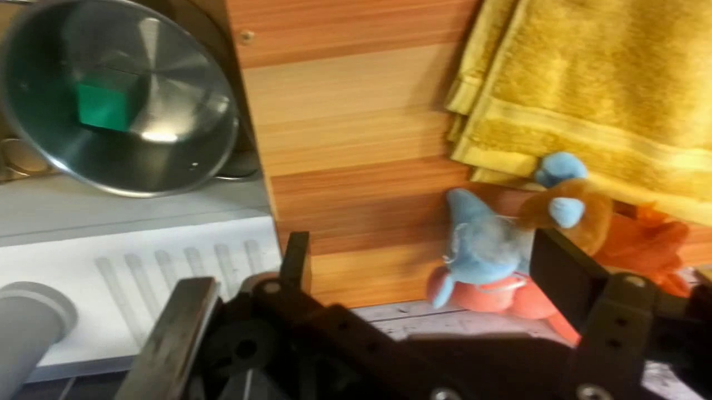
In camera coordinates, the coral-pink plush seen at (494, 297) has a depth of 23.9 cm.
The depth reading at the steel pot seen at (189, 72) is 25.9 cm.
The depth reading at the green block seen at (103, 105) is 26.9 cm.
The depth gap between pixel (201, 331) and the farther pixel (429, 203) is 14.7 cm.
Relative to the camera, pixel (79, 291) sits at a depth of 26.0 cm.
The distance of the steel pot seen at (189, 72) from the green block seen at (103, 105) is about 6.4 cm.
